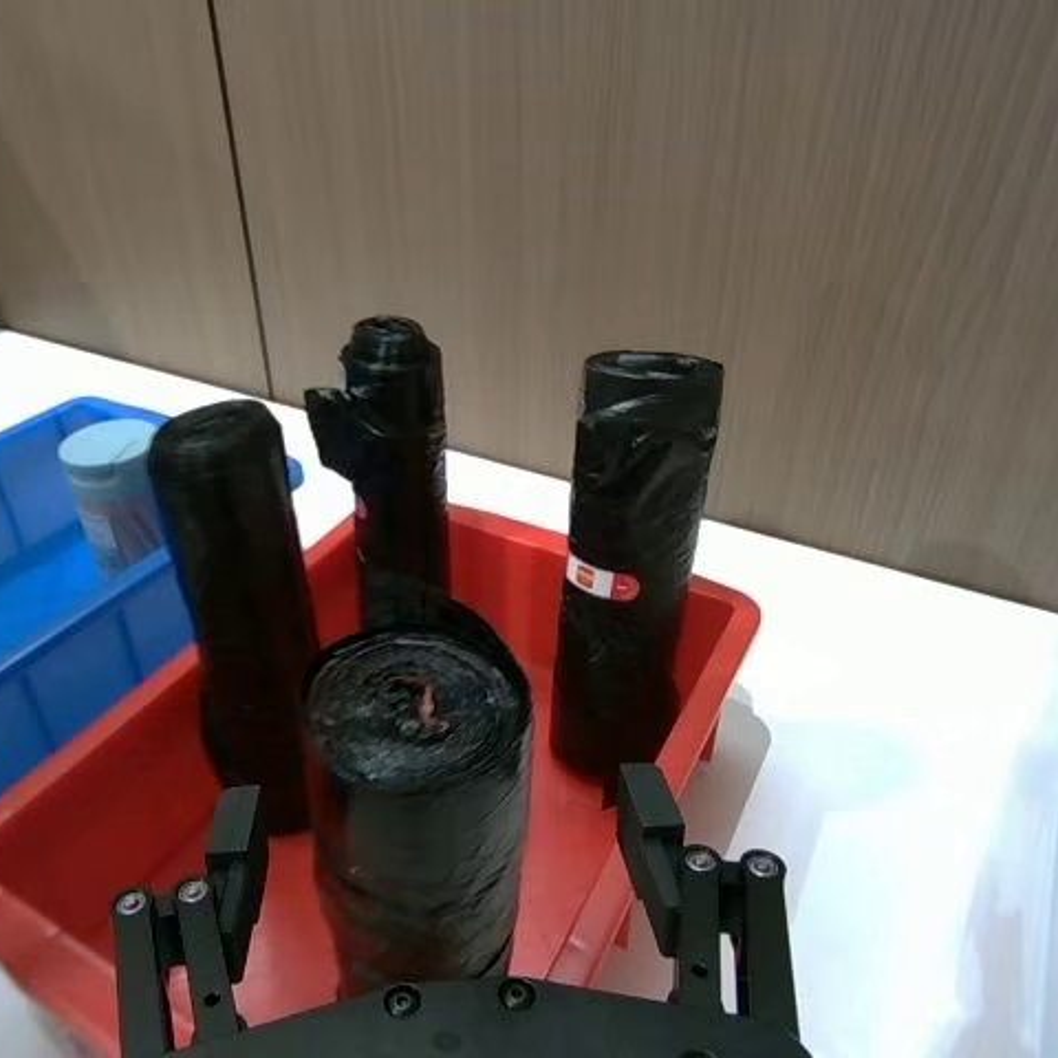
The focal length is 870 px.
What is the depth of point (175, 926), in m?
0.137
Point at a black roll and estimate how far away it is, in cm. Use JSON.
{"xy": [217, 463], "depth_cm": 24.9}
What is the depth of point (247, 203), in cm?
58.0
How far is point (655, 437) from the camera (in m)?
0.274
